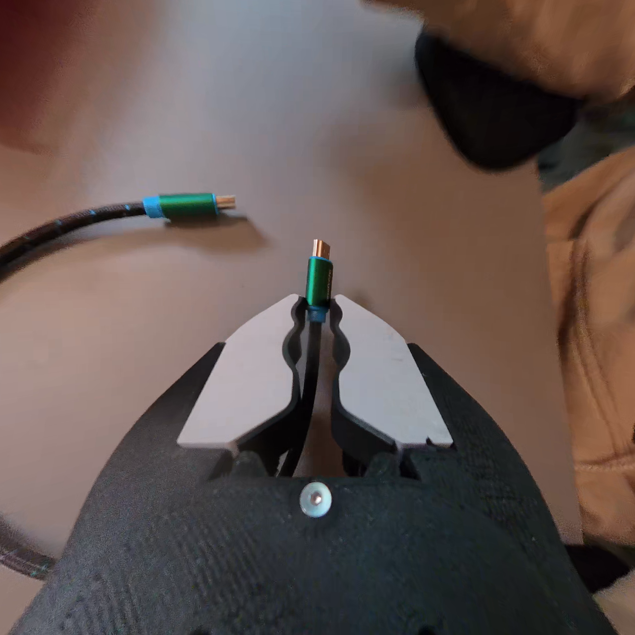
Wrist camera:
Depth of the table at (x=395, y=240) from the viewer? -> 18.5 centimeters
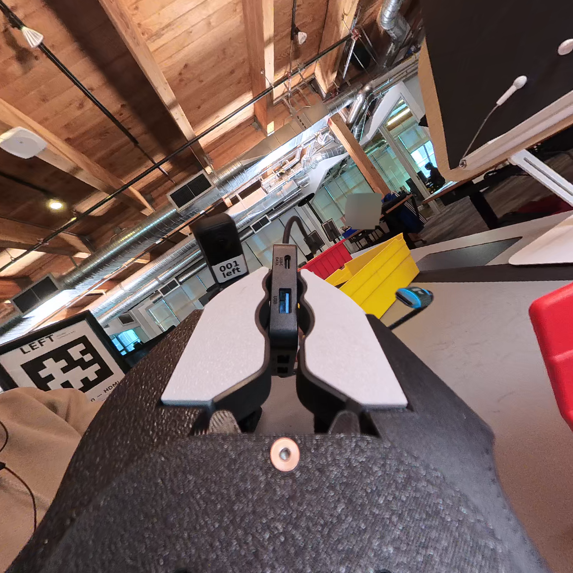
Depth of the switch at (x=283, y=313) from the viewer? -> 10.8 centimeters
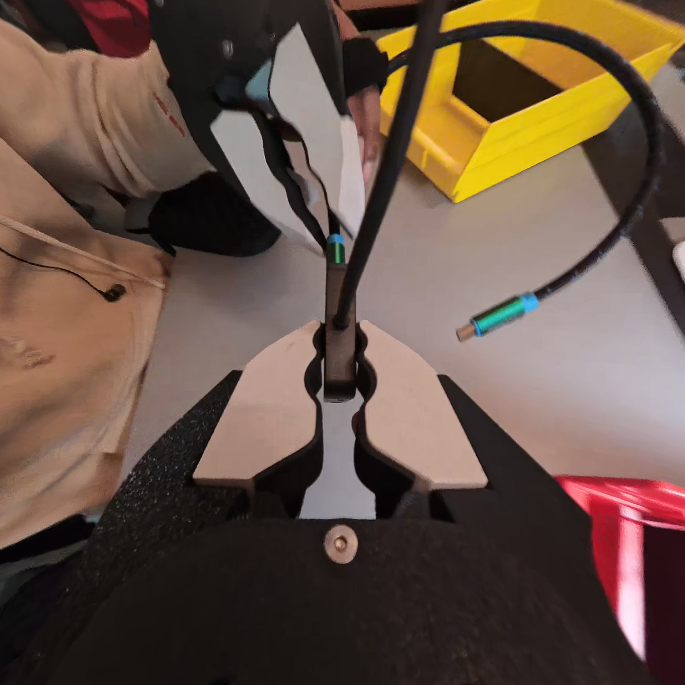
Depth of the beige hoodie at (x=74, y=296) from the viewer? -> 29.4 centimeters
